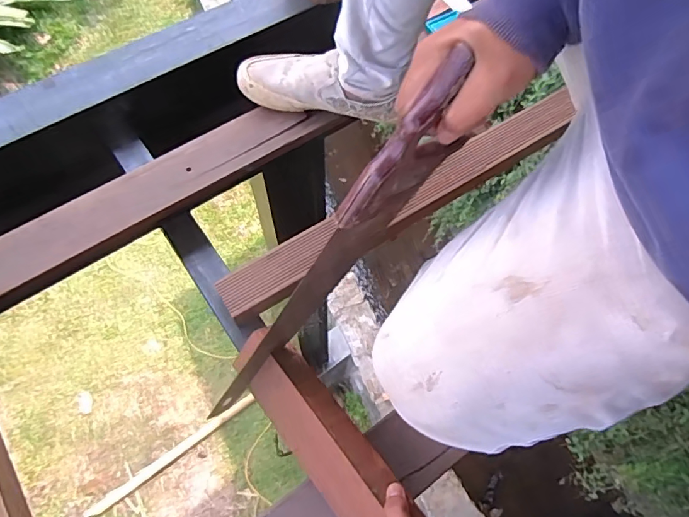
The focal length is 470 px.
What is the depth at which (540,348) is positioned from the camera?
0.304 meters

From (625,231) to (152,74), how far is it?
778mm

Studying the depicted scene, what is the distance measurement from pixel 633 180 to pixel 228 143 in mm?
613

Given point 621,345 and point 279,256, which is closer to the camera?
point 621,345

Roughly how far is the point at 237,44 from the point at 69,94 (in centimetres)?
29.9

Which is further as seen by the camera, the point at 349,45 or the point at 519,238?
the point at 349,45

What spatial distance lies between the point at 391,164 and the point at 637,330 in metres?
0.198

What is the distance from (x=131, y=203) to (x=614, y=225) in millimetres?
602

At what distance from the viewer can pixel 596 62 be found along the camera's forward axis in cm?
27.9

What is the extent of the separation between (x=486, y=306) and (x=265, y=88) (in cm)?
54.7

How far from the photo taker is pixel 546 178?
0.376m

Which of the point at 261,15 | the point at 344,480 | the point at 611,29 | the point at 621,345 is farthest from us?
the point at 261,15

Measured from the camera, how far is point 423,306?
353mm

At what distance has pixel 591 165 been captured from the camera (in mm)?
353

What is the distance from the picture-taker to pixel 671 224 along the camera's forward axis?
0.222 metres

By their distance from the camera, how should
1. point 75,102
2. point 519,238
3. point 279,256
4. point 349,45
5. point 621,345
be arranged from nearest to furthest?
point 621,345 < point 519,238 < point 349,45 < point 279,256 < point 75,102

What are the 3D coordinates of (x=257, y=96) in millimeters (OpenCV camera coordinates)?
(-138, -256, 738)

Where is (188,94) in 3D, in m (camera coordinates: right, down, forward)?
(-0.309, -0.325, 0.926)

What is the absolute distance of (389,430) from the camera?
55.0cm

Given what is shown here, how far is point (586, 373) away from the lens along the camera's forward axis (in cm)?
30.2

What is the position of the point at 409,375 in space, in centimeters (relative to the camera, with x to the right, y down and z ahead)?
(4.6, 8.3, 33.4)

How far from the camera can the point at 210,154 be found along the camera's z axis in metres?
0.728

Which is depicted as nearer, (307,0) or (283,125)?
(283,125)
